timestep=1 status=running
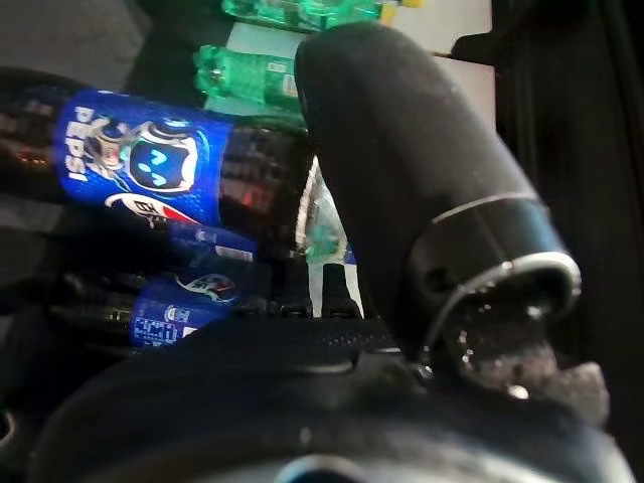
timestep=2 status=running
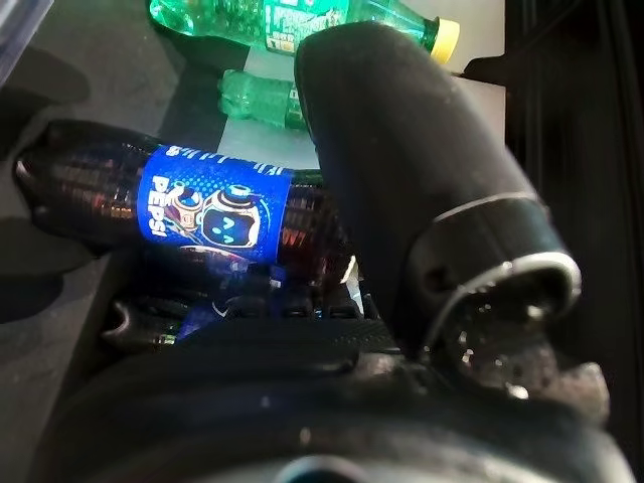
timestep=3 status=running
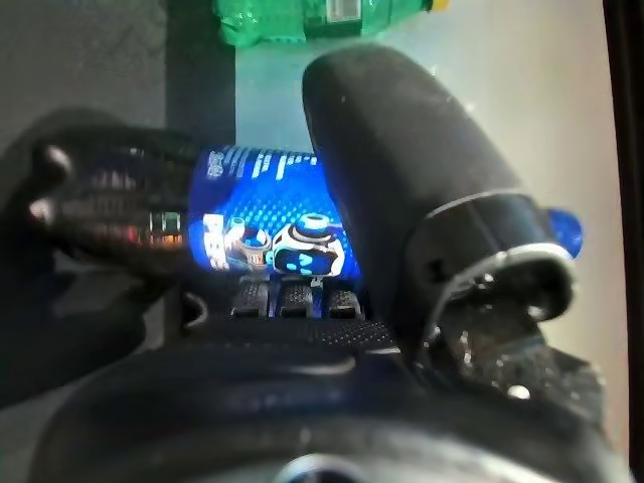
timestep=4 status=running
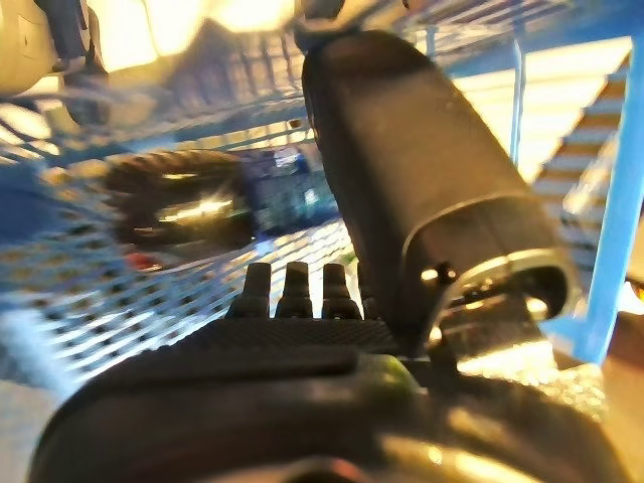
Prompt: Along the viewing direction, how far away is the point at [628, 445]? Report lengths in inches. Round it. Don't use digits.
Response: Thirty-four inches

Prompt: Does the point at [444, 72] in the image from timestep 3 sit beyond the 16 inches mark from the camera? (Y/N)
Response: N

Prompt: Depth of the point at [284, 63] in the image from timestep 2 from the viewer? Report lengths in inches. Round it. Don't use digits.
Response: Fifteen inches

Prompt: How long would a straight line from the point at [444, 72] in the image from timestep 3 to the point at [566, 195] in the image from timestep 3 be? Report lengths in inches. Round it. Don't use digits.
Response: Seven inches

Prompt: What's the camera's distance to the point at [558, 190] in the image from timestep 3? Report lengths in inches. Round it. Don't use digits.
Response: Twelve inches

